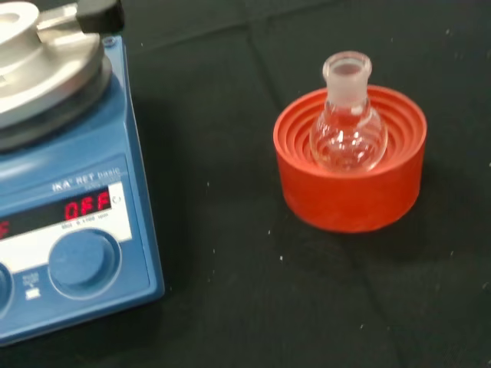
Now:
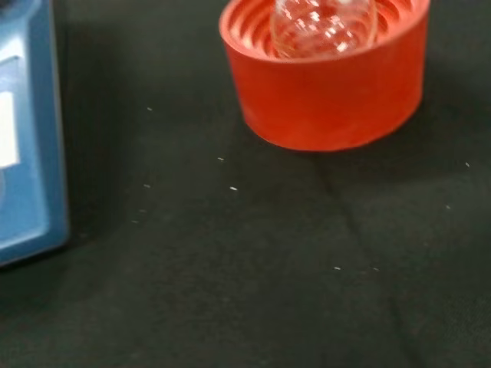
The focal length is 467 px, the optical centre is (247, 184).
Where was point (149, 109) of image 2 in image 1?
[208, 184]
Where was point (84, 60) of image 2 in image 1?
[148, 135]
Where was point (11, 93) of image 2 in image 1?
[121, 183]
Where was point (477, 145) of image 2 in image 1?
[460, 236]
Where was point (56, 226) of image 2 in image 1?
[158, 286]
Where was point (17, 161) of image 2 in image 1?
[130, 236]
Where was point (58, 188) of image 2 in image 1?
[156, 256]
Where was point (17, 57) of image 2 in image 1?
[124, 154]
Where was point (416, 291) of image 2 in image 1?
[416, 346]
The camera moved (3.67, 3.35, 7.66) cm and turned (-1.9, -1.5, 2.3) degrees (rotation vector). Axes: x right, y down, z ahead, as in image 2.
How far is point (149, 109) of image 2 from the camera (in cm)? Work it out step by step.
In image 1: (208, 184)
Lens distortion: small
Without the rotation = (208, 184) rotated by (1.9, 1.5, -2.3) degrees = (220, 170)
Disparity in x = 220 - 149 = 71 px
Pixels from centre = 220 - 247 = -27 px
Depth = (focal length * move right - pixels from centre * move ahead) / disparity = (467 * 3.67 - (-27) * 7.66) / 71 = (1713.89 - (-206.82)) / 71 = 1920.71 / 71 = 27.1 cm
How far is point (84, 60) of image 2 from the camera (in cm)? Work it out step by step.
In image 1: (148, 135)
Lens distortion: small
Without the rotation = (148, 135) rotated by (1.9, 1.5, -2.3) degrees = (158, 123)
Disparity in x = 158 - 84 = 74 px
Pixels from centre = 158 - 247 = -89 px
Depth = (focal length * move right - pixels from centre * move ahead) / disparity = (467 * 3.67 - (-89) * 7.66) / 74 = (1713.89 - (-681.74)) / 74 = 2395.63 / 74 = 32.4 cm
